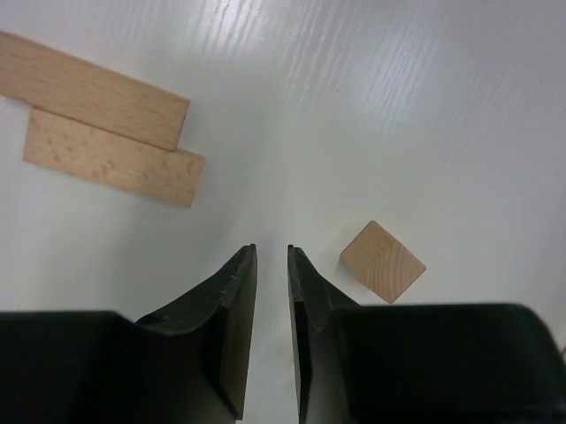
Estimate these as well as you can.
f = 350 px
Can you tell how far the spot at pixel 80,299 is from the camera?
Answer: approx. 19.2 centimeters
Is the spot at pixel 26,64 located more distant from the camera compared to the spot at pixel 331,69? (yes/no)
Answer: no
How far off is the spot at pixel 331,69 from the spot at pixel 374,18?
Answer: approx. 3.1 centimeters
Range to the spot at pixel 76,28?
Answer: approx. 14.7 centimeters
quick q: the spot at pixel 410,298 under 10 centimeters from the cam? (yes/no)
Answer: no
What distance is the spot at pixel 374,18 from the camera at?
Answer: approx. 16.6 centimeters
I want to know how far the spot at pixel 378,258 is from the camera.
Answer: approx. 18.5 centimeters
